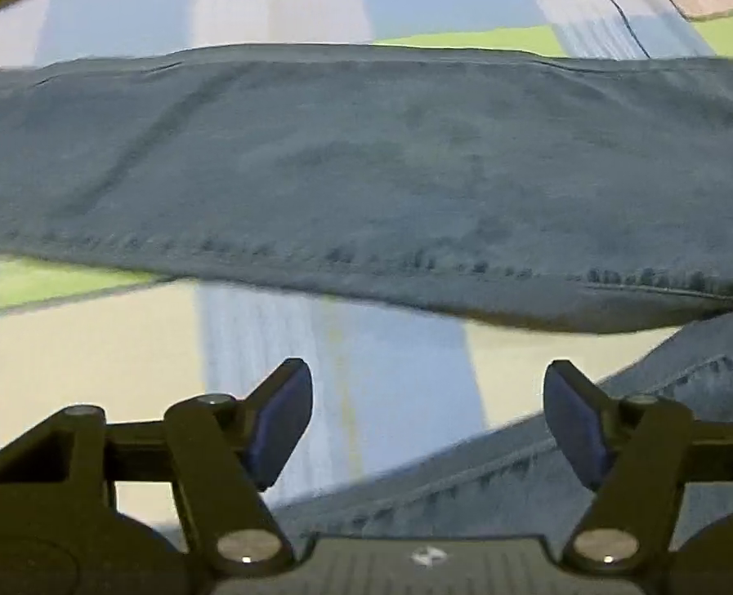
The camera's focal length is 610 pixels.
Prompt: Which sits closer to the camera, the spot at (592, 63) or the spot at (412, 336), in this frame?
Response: the spot at (412, 336)

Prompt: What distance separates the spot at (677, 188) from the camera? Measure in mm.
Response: ~359 mm

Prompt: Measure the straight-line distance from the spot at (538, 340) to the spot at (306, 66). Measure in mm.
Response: ~255 mm

